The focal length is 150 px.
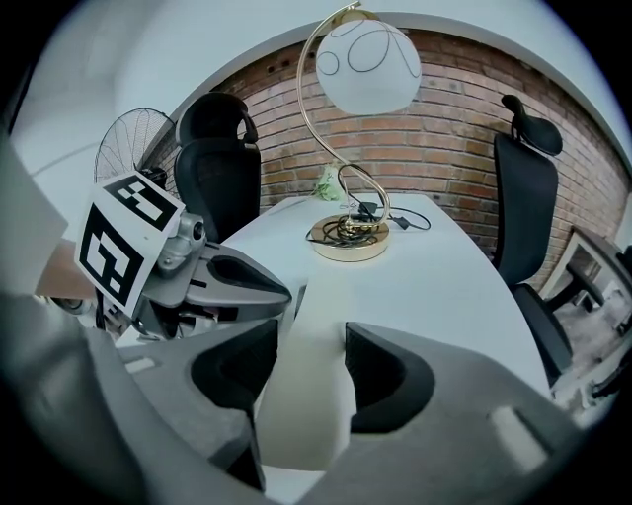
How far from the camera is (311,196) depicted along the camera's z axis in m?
0.606

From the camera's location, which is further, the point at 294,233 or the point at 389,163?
the point at 389,163

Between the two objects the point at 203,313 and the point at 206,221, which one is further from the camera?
the point at 206,221

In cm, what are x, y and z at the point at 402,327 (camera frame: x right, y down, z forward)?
(9.3, 8.3, 13.4)

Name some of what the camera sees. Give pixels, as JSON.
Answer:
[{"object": "case", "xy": [310, 335]}]

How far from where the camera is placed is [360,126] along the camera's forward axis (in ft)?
1.507

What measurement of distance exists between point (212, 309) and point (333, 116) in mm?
692

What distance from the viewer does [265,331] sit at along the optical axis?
9.0cm

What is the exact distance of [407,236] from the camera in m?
0.273

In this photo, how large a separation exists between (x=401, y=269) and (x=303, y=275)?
14.9 cm

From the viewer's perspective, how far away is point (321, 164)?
58.8cm

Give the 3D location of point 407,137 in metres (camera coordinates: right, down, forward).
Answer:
(0.345, -0.420, 0.425)

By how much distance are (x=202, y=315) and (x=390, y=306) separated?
7.64 inches

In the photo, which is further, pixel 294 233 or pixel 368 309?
pixel 294 233

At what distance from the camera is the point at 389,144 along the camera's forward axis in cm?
46.3

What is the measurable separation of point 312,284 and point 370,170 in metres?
0.550

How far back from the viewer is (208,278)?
111 millimetres

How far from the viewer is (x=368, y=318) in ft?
0.498
